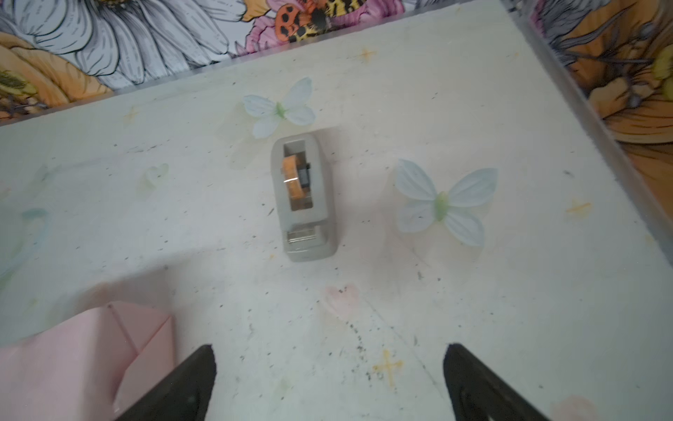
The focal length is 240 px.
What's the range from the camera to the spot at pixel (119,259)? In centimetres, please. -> 28.7cm.
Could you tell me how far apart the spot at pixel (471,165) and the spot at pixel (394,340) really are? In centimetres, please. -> 19.2cm.
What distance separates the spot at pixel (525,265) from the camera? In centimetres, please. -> 21.8cm.
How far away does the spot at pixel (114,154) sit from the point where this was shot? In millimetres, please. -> 352mm.
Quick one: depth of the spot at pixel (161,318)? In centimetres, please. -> 23.6cm.
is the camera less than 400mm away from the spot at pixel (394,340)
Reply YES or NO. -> YES.
